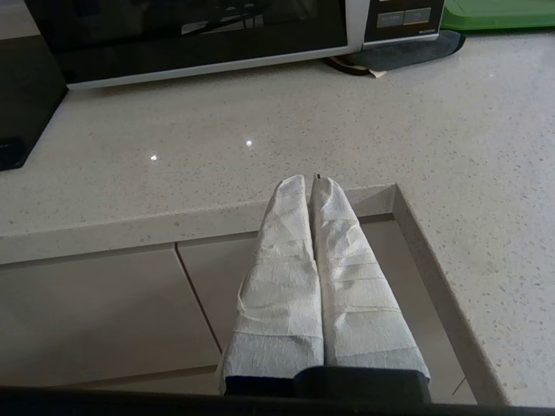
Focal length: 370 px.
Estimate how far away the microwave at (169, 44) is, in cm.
44.8
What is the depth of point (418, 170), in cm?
34.3
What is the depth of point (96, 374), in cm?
49.6
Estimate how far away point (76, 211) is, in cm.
36.6
